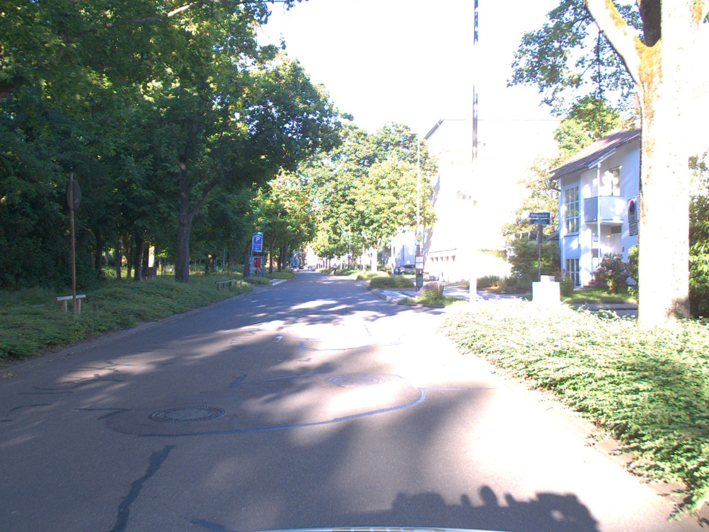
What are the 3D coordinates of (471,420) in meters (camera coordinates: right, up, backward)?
(1.18, -1.47, -7.20)

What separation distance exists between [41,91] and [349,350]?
24.5 feet

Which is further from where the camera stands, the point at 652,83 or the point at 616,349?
the point at 652,83

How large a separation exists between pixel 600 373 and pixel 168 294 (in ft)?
60.3

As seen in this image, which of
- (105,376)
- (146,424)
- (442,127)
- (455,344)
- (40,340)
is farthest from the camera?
(442,127)

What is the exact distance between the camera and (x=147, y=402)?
26.3ft

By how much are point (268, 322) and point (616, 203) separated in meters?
19.6

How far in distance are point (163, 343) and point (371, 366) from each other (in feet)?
17.8

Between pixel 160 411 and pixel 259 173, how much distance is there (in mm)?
23809

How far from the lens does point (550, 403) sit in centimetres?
772

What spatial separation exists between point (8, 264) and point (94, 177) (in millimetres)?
6983

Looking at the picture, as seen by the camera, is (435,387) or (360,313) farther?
(360,313)

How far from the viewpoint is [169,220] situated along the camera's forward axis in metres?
34.4

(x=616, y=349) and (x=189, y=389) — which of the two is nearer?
(x=616, y=349)

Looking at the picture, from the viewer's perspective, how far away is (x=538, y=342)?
9530 millimetres

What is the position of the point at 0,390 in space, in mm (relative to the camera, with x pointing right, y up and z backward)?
(-4446, -1488, -8964)

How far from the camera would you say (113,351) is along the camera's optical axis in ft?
42.8

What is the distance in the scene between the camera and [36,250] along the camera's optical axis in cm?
2625

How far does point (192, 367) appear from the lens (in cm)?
1079

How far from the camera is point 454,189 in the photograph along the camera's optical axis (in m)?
72.6

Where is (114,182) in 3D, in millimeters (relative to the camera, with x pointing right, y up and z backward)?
(-10592, 3492, -31480)

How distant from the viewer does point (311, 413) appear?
7306mm

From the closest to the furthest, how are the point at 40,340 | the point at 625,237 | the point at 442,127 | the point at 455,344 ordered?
the point at 40,340
the point at 455,344
the point at 625,237
the point at 442,127
